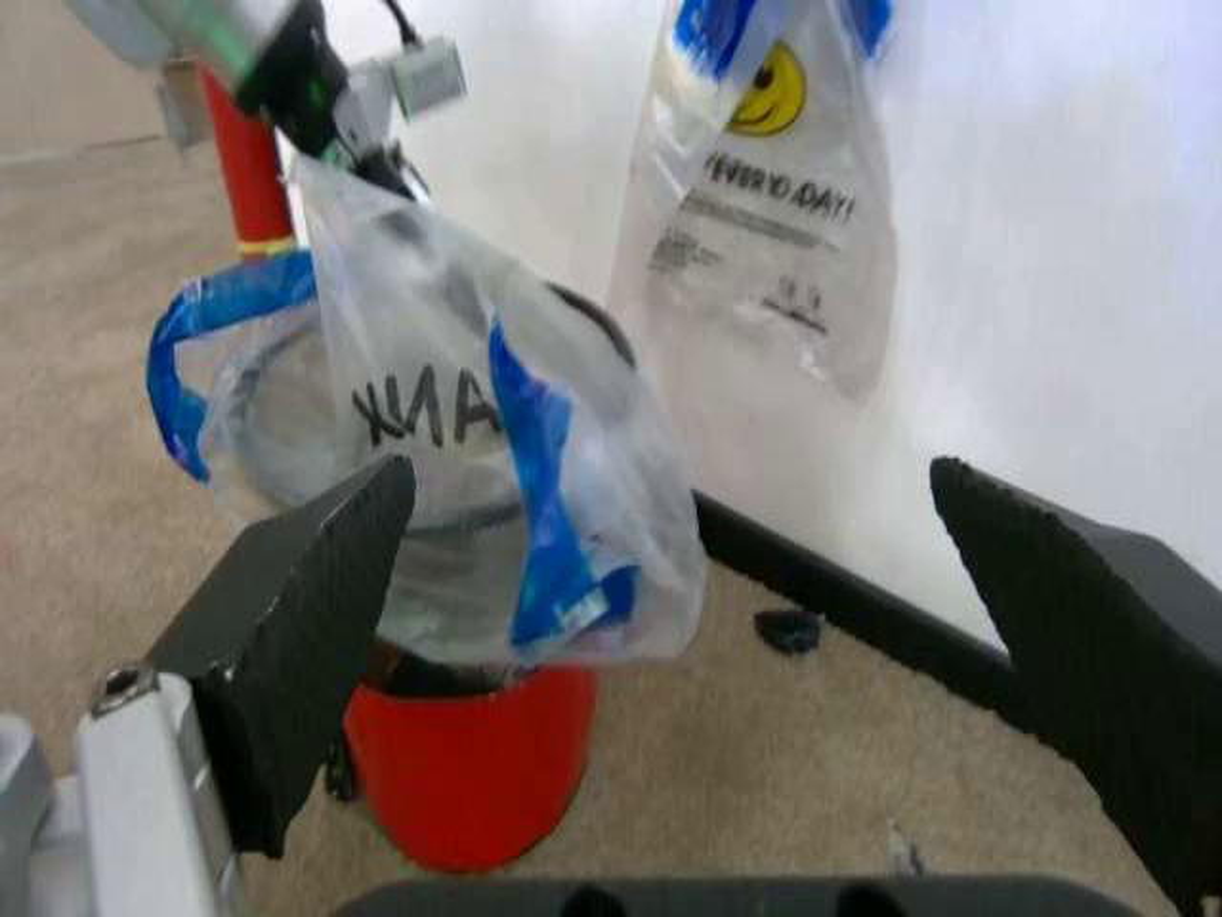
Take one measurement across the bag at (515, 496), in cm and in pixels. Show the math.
Actual size ≈ 32.4 cm
Edges: (243, 267), (687, 641)
Apparent size = √((687 − 243)² + (641 − 267)²) = 581 px
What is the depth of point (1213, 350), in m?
0.377
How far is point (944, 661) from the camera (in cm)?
55.0
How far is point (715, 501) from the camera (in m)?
0.657
